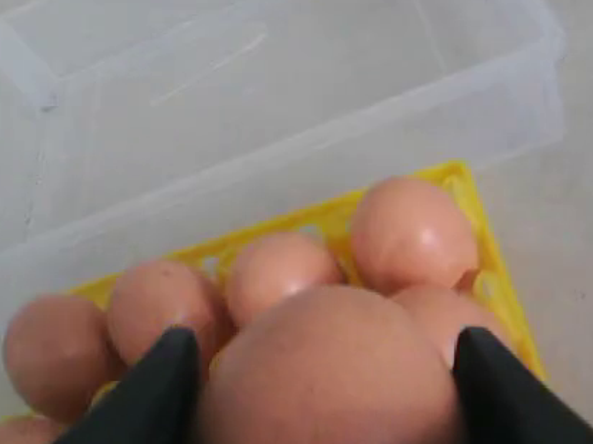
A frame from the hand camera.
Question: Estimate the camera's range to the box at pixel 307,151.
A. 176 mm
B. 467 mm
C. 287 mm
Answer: C. 287 mm

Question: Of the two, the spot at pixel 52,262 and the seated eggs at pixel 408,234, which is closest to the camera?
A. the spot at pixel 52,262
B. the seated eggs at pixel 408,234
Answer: B. the seated eggs at pixel 408,234

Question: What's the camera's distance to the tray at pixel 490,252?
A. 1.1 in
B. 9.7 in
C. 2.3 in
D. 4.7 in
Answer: B. 9.7 in

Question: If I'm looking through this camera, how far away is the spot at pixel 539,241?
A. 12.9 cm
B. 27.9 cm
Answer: B. 27.9 cm

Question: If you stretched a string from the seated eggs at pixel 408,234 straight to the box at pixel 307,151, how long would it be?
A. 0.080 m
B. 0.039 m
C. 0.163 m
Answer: A. 0.080 m

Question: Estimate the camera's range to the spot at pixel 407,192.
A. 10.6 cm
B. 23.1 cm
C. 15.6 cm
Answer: B. 23.1 cm

